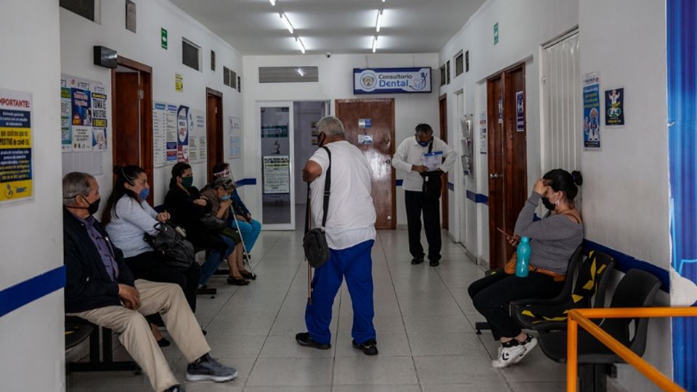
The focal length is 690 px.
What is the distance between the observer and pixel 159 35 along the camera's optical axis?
7.00 meters

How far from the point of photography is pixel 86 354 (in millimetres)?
4996

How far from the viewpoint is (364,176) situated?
192 inches

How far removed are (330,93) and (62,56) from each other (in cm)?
734

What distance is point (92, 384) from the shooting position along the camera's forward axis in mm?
4289

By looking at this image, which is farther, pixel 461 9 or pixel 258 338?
pixel 461 9

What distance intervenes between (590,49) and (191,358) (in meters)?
3.13

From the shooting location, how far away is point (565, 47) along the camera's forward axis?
5043 millimetres

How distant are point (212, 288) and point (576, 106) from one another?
388 cm

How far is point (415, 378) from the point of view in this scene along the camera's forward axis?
171 inches

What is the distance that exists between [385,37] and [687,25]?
23.3ft

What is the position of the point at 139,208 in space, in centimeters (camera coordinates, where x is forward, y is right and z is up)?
(503, -152, -9)

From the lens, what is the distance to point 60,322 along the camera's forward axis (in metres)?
3.65

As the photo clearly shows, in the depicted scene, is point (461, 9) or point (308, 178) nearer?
point (308, 178)

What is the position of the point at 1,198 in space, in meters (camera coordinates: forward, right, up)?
(3.08, -1.54, -0.01)

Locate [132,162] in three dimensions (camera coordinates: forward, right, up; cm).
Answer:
(651, -202, 31)

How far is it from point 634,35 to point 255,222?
17.2 ft

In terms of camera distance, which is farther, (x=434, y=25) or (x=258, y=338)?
(x=434, y=25)

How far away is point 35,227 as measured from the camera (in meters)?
3.40

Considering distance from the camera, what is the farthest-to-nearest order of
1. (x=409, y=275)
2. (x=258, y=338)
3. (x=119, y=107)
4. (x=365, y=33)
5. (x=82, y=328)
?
1. (x=365, y=33)
2. (x=409, y=275)
3. (x=119, y=107)
4. (x=258, y=338)
5. (x=82, y=328)

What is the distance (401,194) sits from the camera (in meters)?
12.1

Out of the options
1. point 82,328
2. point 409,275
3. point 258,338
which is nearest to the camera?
point 82,328

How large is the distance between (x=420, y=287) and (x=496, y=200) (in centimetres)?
130
